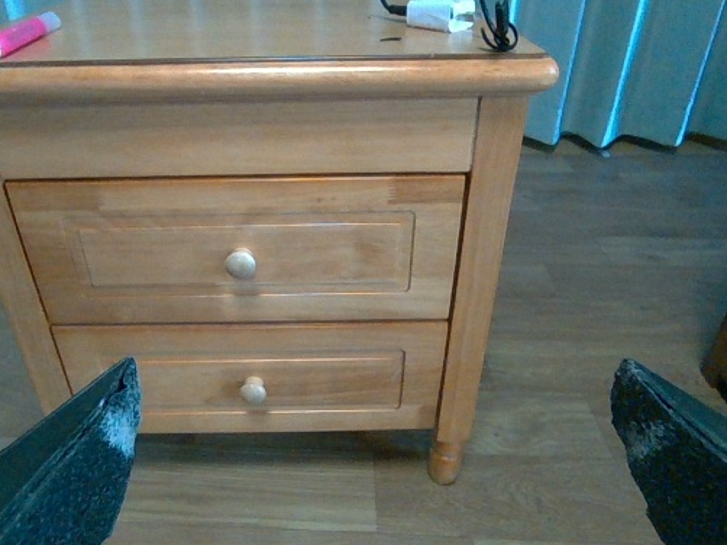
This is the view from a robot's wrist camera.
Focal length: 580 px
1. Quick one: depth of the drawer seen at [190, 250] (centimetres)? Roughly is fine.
Close to 49 centimetres.
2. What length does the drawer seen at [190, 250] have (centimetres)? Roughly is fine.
Around 36 centimetres long.
